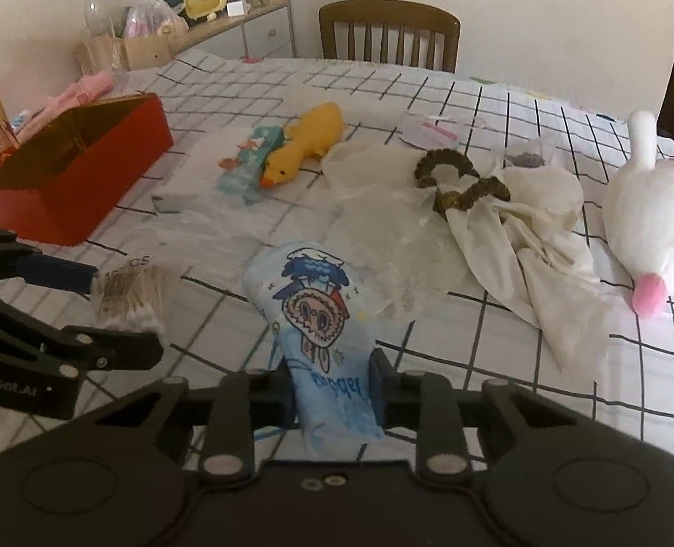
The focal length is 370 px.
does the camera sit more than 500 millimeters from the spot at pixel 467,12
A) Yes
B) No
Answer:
A
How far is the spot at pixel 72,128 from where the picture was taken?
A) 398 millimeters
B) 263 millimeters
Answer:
A
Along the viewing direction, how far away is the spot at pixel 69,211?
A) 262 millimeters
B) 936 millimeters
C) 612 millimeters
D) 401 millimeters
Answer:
A
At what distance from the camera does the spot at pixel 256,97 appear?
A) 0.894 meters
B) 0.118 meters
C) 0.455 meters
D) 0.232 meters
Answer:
C
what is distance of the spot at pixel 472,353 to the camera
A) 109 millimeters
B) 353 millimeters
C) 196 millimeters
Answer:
C
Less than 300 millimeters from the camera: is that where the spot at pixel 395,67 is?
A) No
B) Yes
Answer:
A
